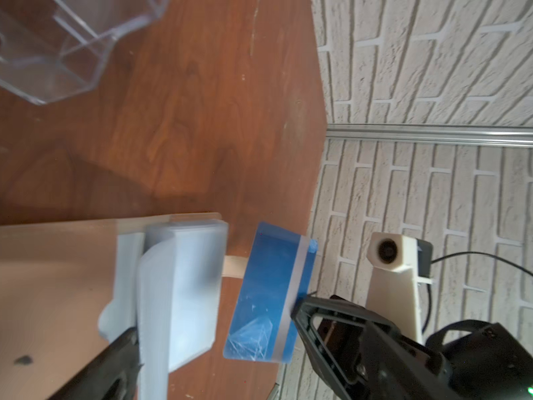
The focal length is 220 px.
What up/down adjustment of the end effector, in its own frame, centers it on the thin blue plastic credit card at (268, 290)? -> It's 4.1 cm down.
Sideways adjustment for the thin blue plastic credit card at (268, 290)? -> About 1.1 cm to the right.
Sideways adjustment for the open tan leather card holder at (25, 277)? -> About 9.4 cm to the left.
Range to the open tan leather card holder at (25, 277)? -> Close to 9.2 cm.
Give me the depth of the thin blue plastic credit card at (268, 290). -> 16.8 cm.
